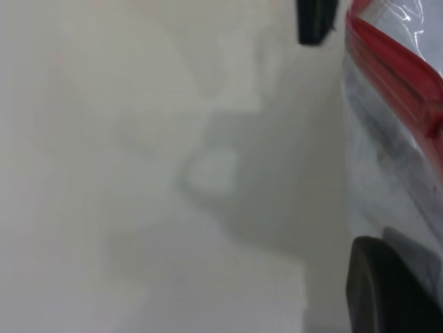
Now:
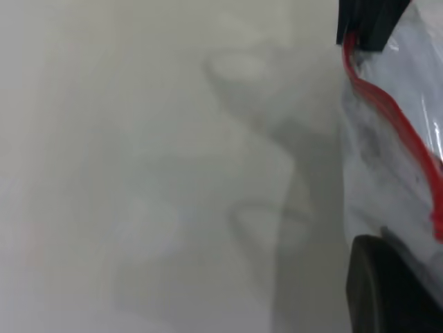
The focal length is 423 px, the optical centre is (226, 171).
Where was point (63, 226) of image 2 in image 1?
out of view
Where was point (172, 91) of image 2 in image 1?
[93, 148]
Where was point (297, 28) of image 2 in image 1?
[219, 30]
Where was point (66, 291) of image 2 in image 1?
out of view
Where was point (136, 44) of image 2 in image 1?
[40, 98]
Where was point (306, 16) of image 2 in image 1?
[226, 12]
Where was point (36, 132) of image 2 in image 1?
out of view
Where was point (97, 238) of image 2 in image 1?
out of view
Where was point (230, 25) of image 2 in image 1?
[141, 45]
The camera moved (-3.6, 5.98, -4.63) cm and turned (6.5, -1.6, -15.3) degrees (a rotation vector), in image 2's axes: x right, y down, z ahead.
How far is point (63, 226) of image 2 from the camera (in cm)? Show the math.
Same point in image 1: out of view, so can't triangulate
Depth by eye ~ 27.9 cm
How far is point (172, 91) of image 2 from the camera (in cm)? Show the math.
Same point in image 1: (93, 148)
Lens distortion: small
Without the rotation = (93, 148) rotated by (-6.5, 1.6, 15.3) degrees = (111, 163)
Disparity in y = 163 - 91 = 72 px
Pixels from centre = 163 - 171 = -8 px
Depth = (focal length * move down - pixels from centre * move ahead) / disparity = (423 * 5.98 - (-8) * (-4.63)) / 72 = (2529.54 - 37.04) / 72 = 2492.5 / 72 = 34.6 cm
